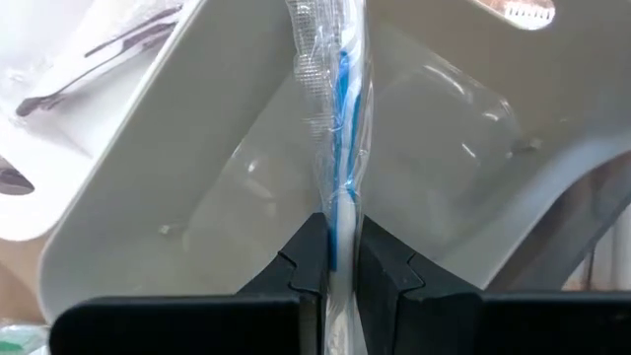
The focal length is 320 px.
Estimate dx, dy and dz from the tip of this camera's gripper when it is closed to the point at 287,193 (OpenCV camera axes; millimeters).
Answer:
(-25, -8, 69)

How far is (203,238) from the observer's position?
187mm

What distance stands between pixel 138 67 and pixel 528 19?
21.7 cm

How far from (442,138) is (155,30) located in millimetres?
178

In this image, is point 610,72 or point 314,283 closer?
point 314,283

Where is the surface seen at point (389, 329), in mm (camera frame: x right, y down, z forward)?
(16, 33, 68)

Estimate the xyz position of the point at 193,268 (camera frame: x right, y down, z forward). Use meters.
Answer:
(-0.068, 0.054, 0.182)

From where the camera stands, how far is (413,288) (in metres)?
0.061

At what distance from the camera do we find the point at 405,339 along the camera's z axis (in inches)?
2.38

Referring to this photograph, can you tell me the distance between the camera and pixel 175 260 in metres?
0.177

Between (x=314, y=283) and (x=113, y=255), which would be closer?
(x=314, y=283)

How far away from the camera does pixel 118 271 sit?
146 mm

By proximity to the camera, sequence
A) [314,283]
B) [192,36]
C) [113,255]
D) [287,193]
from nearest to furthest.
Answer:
[314,283]
[192,36]
[113,255]
[287,193]

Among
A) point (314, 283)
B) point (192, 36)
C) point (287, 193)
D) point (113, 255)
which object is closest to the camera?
point (314, 283)

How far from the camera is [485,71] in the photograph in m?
0.163

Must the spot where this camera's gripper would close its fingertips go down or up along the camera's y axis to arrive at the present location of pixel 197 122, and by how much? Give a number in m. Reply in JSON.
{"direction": "up", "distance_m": 0.042}

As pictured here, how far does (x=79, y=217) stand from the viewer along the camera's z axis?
121 millimetres

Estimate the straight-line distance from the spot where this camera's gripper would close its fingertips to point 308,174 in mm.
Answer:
69

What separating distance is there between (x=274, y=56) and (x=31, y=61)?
0.519ft

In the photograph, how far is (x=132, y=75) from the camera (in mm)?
193

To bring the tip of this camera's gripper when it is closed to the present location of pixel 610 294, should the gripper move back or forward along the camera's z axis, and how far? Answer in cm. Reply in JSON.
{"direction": "back", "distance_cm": 7.2}

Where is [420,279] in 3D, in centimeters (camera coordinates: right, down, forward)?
(2.1, 2.1, 6.4)

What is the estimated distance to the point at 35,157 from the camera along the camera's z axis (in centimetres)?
17.2

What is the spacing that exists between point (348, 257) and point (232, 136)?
10.6cm

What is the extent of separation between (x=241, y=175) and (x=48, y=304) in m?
0.099

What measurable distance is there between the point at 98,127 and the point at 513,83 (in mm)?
237
